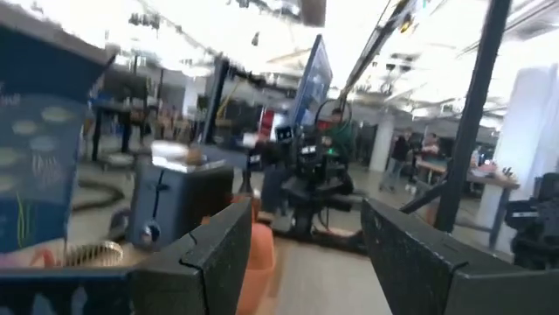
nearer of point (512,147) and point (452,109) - point (512,147)
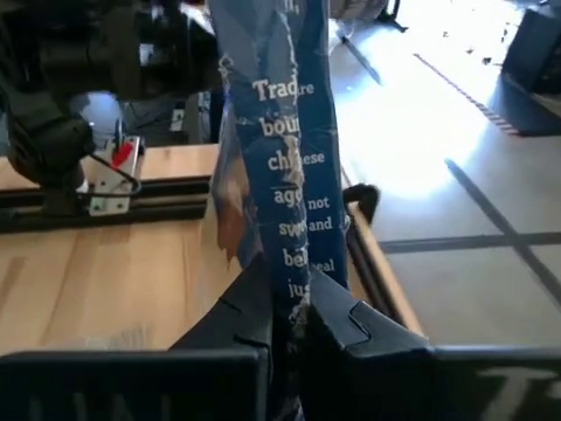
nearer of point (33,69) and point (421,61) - point (33,69)
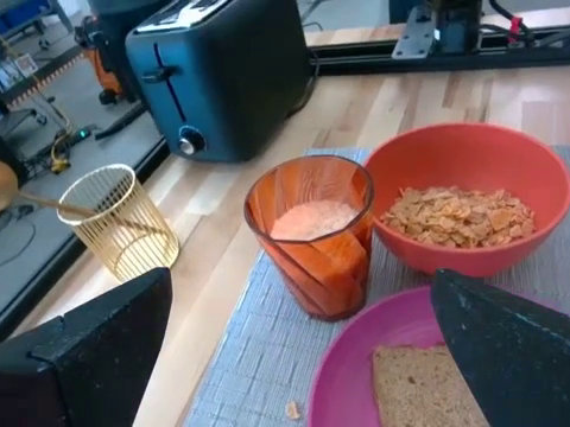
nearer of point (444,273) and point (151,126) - point (444,273)
